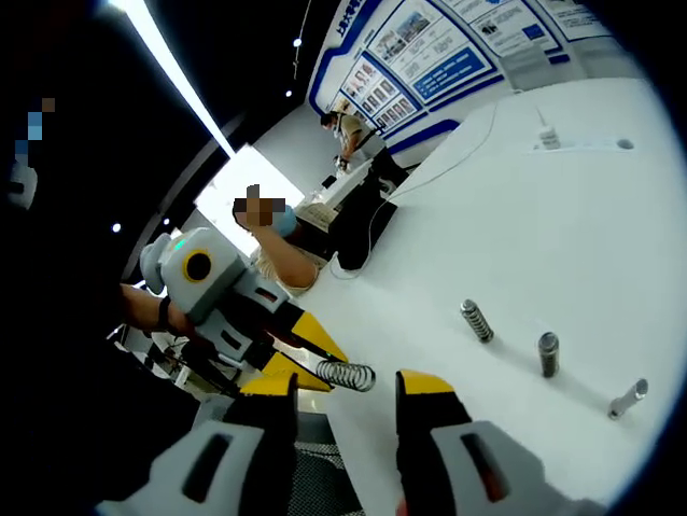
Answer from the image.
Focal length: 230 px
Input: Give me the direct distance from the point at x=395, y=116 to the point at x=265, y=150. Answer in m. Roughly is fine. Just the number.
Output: 2.7
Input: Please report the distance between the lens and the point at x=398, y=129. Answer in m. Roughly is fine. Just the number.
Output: 3.0
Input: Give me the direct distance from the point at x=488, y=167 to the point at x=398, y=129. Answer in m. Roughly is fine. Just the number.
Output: 3.2
